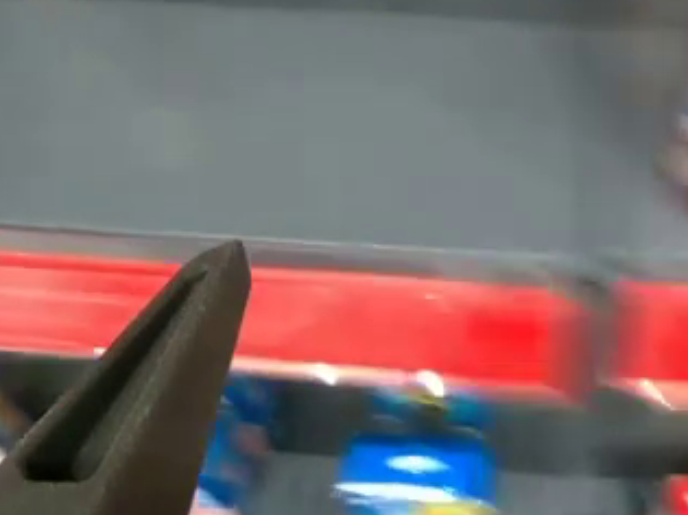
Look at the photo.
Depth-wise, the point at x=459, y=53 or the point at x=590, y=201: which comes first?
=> the point at x=590, y=201
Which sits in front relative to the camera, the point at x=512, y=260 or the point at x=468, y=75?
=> the point at x=512, y=260
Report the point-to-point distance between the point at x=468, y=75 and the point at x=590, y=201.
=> 3.3 inches
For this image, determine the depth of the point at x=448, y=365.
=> 9.8 inches
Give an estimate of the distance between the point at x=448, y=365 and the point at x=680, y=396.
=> 3.3 inches
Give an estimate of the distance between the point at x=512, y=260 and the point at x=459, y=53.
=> 4.6 inches
